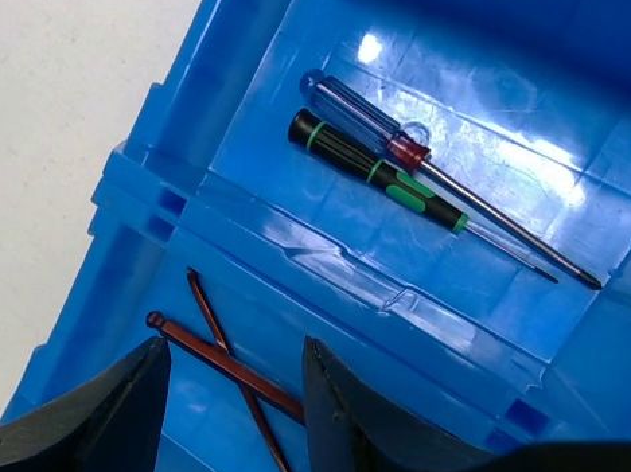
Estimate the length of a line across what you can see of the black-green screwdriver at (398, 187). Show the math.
Real size ≈ 14.7 cm
Endpoints: (292, 121), (552, 282)
Size in pixels = sqrt((552 - 292)^2 + (282 - 121)^2) = 306 px
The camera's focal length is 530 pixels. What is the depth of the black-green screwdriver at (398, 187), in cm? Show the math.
Distance = focal length * real size / size in pixels = 530 * 14.7 / 306 = 25.5 cm
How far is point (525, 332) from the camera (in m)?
0.250
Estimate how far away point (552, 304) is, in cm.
24.5
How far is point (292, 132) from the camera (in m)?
0.269
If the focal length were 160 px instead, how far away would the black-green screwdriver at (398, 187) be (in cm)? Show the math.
Distance = focal length * real size / size in pixels = 160 * 14.7 / 306 = 7.7 cm
